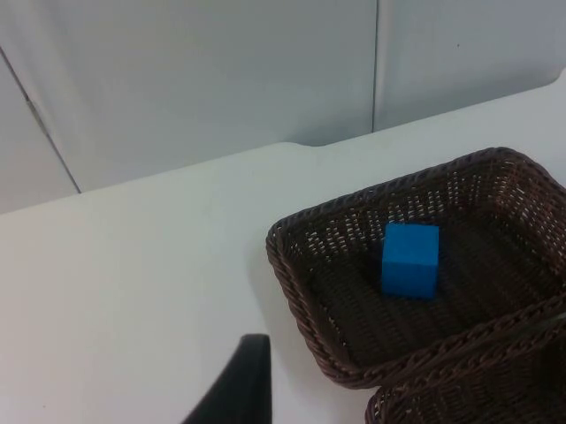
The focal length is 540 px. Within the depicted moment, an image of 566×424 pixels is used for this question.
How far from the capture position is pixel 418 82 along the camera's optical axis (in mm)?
719

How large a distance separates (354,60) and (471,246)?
0.27 meters

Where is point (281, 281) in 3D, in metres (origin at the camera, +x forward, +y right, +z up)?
(0.490, -0.004, -0.054)

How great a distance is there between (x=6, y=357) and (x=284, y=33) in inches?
17.58

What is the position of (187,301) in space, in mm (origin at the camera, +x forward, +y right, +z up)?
(567, -104, -83)

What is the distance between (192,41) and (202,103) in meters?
0.08

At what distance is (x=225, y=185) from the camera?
0.68m

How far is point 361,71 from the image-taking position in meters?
0.68

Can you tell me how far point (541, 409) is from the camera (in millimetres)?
452

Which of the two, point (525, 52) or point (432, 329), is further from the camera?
point (525, 52)

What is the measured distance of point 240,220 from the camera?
0.64m

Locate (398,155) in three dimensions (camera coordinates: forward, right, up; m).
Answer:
(0.683, 0.141, 0.085)

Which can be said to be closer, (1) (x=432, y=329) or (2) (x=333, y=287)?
(1) (x=432, y=329)

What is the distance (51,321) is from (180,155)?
0.25 m

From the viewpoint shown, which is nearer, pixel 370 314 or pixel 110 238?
pixel 370 314

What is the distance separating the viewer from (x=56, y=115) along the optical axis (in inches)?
23.67

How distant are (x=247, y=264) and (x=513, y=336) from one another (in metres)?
0.28

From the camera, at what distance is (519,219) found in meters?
0.57

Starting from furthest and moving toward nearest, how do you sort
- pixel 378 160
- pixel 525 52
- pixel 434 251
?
1. pixel 525 52
2. pixel 378 160
3. pixel 434 251

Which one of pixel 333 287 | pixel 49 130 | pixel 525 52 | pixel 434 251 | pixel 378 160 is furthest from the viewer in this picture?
pixel 525 52

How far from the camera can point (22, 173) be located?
0.64m

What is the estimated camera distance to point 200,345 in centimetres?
53.1

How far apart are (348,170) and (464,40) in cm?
22.4
